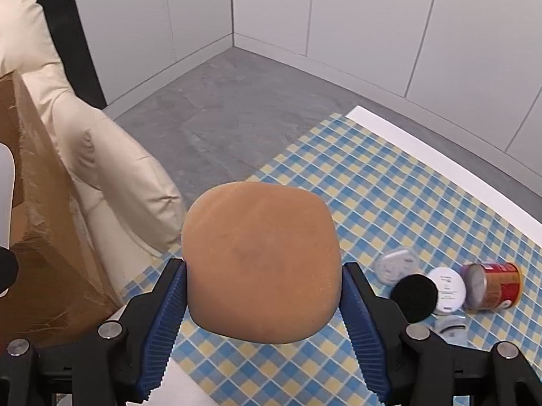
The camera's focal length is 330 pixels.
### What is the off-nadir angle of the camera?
36 deg

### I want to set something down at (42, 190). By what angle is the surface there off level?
89 deg

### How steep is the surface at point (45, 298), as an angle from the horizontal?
88 deg

